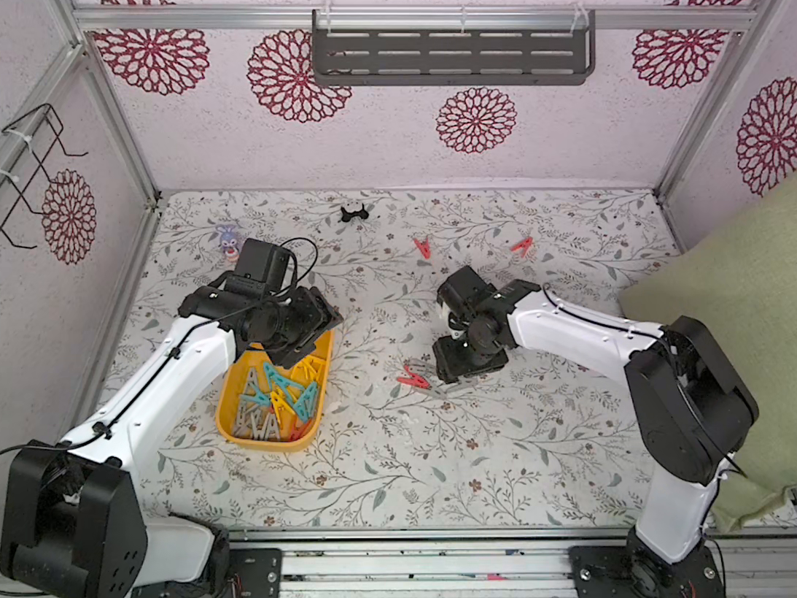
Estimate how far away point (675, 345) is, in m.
0.536
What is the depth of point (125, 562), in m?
0.440
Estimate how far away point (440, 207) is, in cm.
122.1
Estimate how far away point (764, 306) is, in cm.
75.3
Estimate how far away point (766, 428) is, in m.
0.723
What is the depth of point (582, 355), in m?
0.587
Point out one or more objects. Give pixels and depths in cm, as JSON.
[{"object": "grey clothespin in box", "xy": [255, 420], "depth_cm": 88.3}, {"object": "black bow clip", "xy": [363, 213], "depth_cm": 119.0}]
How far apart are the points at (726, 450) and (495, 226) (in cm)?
72.8
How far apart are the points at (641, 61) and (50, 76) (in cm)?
106.7
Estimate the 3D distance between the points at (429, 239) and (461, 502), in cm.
52.3
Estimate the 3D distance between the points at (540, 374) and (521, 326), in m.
0.352
